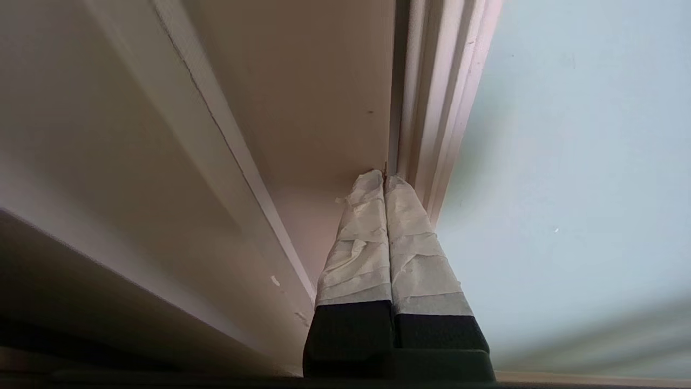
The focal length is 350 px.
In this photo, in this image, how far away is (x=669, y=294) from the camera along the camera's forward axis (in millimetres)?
293
